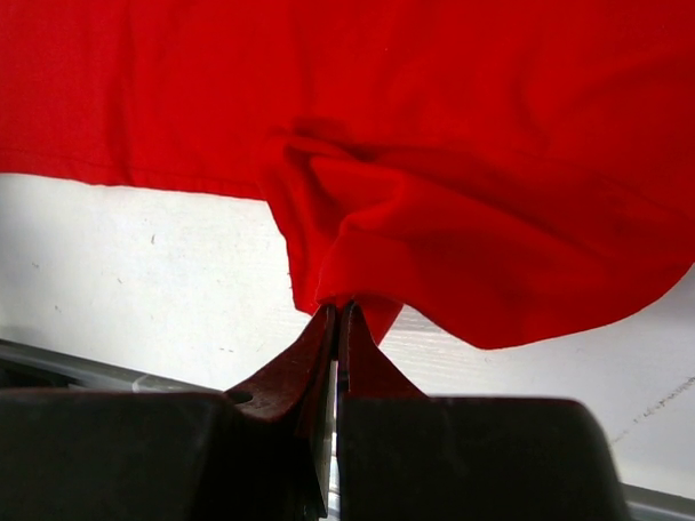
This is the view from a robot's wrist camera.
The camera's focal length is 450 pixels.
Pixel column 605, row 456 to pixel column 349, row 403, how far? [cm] About 1.9 centimeters, straight-line.
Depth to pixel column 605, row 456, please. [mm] The depth is 31 millimeters.
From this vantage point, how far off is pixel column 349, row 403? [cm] About 3.4 centimeters from the camera.
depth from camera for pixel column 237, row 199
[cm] Somewhere near 26.5 centimeters.
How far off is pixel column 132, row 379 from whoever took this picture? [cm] About 37.3 centimeters from the camera.
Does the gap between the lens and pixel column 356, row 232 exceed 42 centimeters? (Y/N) N
